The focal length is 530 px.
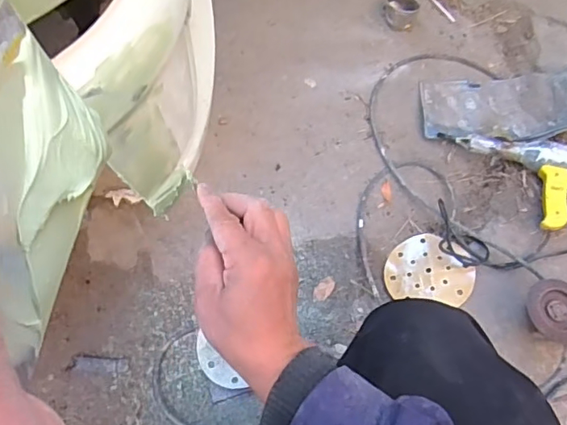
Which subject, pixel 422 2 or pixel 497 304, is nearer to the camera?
pixel 497 304

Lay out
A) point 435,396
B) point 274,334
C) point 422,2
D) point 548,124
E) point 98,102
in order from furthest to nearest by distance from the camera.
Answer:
point 422,2, point 548,124, point 435,396, point 274,334, point 98,102

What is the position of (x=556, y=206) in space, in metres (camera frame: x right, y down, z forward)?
(0.450, -0.009, 0.862)

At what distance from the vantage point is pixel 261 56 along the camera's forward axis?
1033 millimetres

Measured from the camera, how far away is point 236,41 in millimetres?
1034

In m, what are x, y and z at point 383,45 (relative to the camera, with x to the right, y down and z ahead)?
(0.203, -0.338, 1.069)

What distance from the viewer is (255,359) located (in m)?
0.41

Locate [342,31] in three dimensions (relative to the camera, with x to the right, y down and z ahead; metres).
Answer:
(0.120, -0.367, 1.076)

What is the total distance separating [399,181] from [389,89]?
19.6 cm

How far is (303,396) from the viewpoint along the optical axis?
39.5 centimetres

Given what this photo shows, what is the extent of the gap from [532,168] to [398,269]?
11.68 inches

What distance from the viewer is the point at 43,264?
21.1cm

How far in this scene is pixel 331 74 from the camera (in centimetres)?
103.8

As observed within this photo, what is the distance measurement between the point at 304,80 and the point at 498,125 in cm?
37.7

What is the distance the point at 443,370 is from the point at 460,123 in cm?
63.5

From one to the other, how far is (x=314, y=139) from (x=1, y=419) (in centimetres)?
86.2

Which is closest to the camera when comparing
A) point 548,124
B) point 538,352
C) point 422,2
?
point 538,352

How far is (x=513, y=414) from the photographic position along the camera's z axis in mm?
455

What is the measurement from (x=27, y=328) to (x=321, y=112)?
852mm

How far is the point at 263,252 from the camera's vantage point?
424 millimetres

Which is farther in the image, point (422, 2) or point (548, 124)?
point (422, 2)

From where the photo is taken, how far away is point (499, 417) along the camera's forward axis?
1.486 ft

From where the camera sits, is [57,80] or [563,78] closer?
[57,80]
